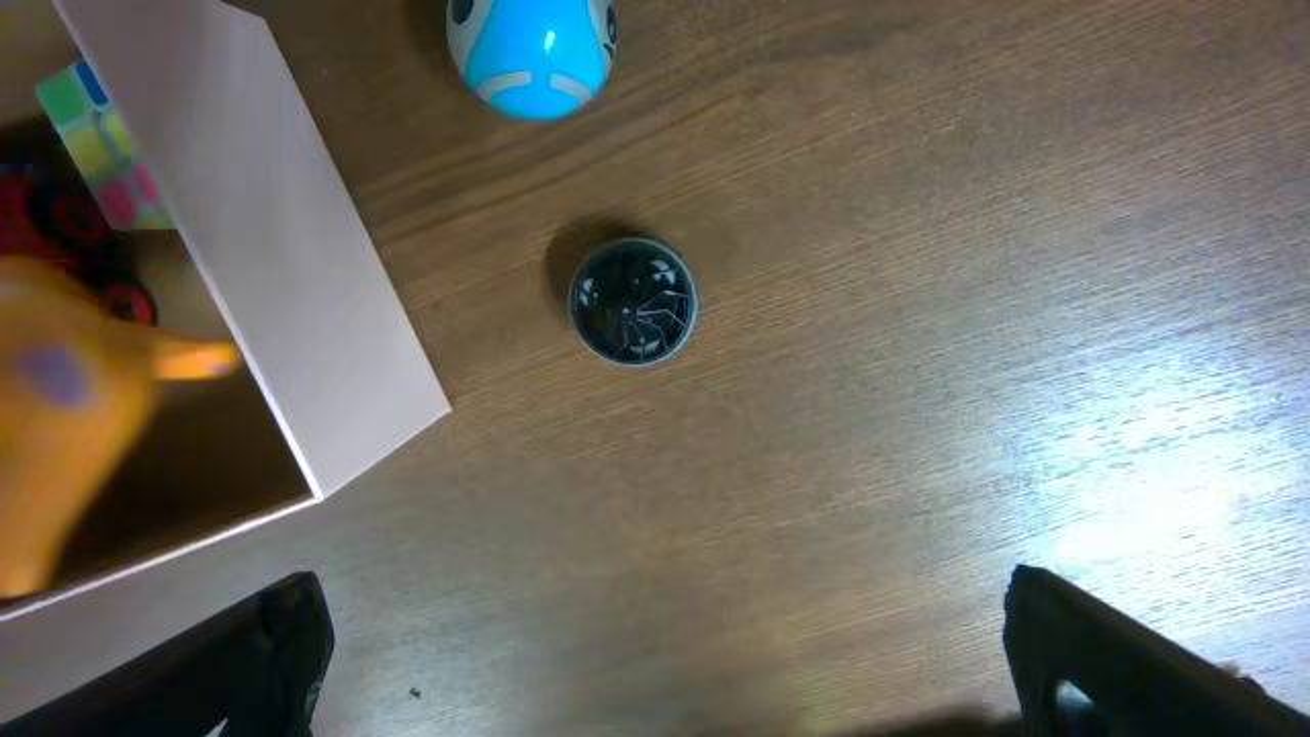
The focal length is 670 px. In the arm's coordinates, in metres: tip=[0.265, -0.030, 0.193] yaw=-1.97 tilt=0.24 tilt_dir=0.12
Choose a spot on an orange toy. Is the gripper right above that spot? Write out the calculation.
Orange toy: at (89, 361)
Going straight down, the gripper lands at: (707, 345)
Gap right in the image ≈ -0.161 m
Gap up in the image ≈ 0.017 m, after correcting for the viewing angle (in raw pixels, the point is below the landing spot)
Image right, in the arm's axes = (cos(yaw), sin(yaw)) = (cos(-1.97), sin(-1.97)) = (-0.389, -0.921)
Image up, in the arm's axes = (-sin(yaw), cos(yaw)) = (0.921, -0.389)
Move = gap right × image right + gap up × image up = -0.161 × (-0.389, -0.921) + 0.017 × (0.921, -0.389) = (0.078, 0.142) m
New position = tip + move = (0.265, -0.030) + (0.078, 0.142) = (0.343, 0.112) m
Distance to move = √(0.078² + 0.142²) = 0.162 m
Lined up (within 0.02 m)? 0.162 ≥ 0.02, so no
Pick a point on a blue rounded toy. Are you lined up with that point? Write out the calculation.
Blue rounded toy: at (529, 44)
Going straight down, the gripper lands at: (707, 345)
Gap right in the image ≈ -0.059 m
Gap up in the image ≈ 0.111 m
Image right, in the arm's axes = (cos(yaw), sin(yaw)) = (cos(-1.97), sin(-1.97)) = (-0.389, -0.921)
Image up, in the arm's axes = (-sin(yaw), cos(yaw)) = (0.921, -0.389)
Move = gap right × image right + gap up × image up = -0.059 × (-0.389, -0.921) + 0.111 × (0.921, -0.389) = (0.125, 0.011) m
New position = tip + move = (0.265, -0.030) + (0.125, 0.011) = (0.390, -0.019) m
Distance to move = √(0.125² + 0.011²) = 0.125 m
Lined up (within 0.02 m)? 0.125 ≥ 0.02, so no
